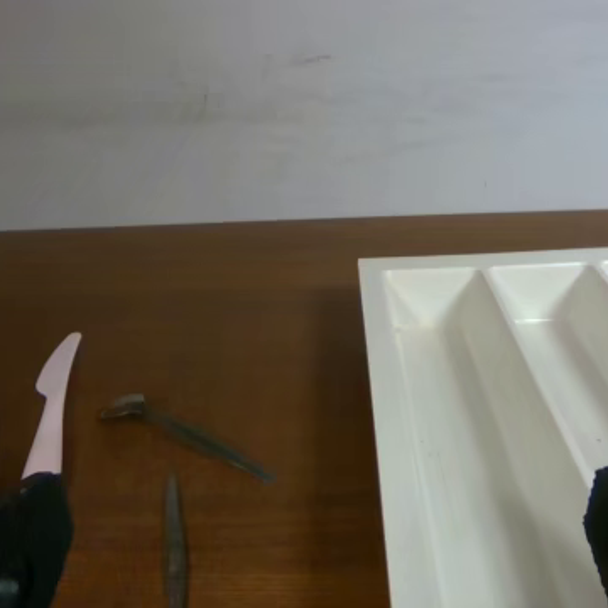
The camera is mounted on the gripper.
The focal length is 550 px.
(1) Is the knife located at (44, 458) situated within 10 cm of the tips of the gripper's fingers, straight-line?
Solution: No.
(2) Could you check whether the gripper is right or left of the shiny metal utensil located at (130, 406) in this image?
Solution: Right.
